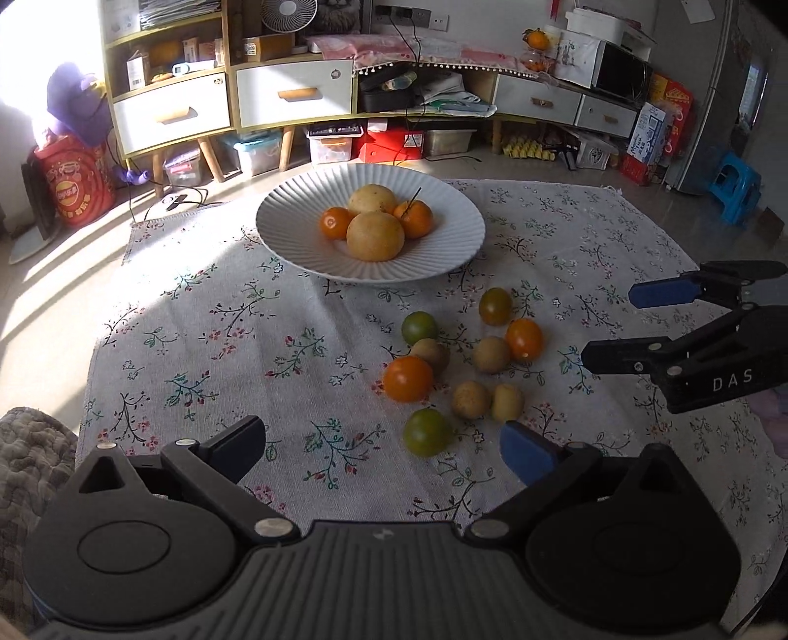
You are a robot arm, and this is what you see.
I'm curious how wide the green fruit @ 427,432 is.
2.8 cm
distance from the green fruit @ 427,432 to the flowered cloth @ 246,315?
15.9 cm
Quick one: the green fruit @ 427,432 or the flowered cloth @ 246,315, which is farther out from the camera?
The flowered cloth
